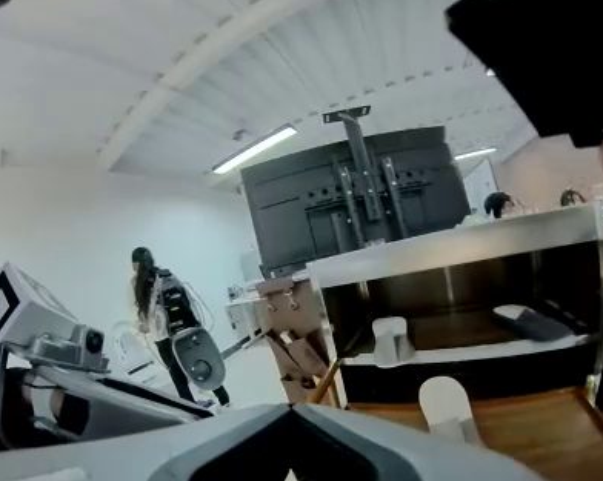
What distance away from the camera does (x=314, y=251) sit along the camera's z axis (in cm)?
125.4

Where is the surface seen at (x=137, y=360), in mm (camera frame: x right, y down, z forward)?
(-1725, 1186, 1890)

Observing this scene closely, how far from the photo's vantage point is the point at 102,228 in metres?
2.300

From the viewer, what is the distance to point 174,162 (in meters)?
3.161

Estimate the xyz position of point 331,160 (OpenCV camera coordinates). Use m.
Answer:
(0.162, -0.438, 1.268)

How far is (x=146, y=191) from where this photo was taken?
2994 millimetres

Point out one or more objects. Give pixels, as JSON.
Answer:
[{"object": "boards", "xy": [545, 432]}]

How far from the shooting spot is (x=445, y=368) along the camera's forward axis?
20.30 inches

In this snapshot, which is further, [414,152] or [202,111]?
[202,111]

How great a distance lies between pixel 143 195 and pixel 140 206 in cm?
18.6

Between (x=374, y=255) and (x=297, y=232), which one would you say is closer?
(x=374, y=255)

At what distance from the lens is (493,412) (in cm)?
35.6

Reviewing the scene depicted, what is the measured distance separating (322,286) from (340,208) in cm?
66.7

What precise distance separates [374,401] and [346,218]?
2.916ft

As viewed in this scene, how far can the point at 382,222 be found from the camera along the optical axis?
3.919 feet

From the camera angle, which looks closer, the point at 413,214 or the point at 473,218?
the point at 473,218

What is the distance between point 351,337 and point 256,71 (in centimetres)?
270.8

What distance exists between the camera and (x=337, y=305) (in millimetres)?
731
